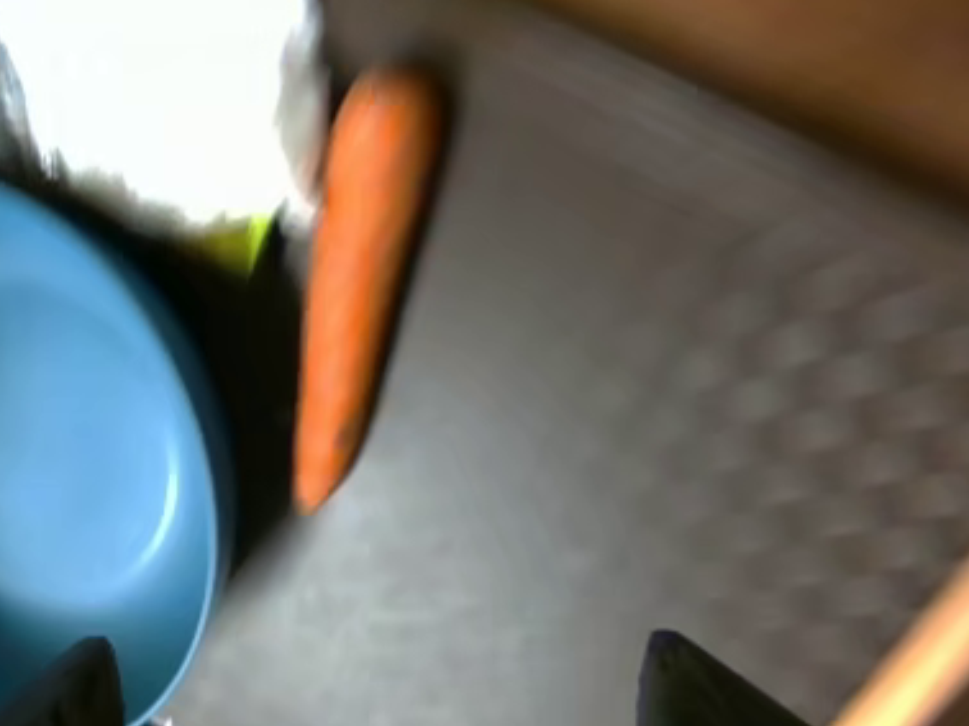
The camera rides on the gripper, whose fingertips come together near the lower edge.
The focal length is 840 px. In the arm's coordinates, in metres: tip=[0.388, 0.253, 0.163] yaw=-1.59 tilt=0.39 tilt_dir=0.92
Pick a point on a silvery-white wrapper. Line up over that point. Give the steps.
Silvery-white wrapper: at (126, 80)
Going straight down, the gripper lands at: (542, 408)
Offset right in the image ≈ -0.121 m
Offset up in the image ≈ 0.097 m
Image right, in the arm's axes = (cos(yaw), sin(yaw)) = (cos(-1.59), sin(-1.59)) = (-0.019, -1.000)
Image up, in the arm's axes = (-sin(yaw), cos(yaw)) = (1.000, -0.019)
Move = offset right × image right + offset up × image up = -0.121 × (-0.019, -1.000) + 0.097 × (1.000, -0.019) = (0.099, 0.119) m
New position = tip + move = (0.388, 0.253) + (0.099, 0.119) = (0.487, 0.372) m
Length of the move = √(0.099² + 0.119²) = 0.155 m
Lined up already (within 0.02 m)? 0.155 ≥ 0.02, so no
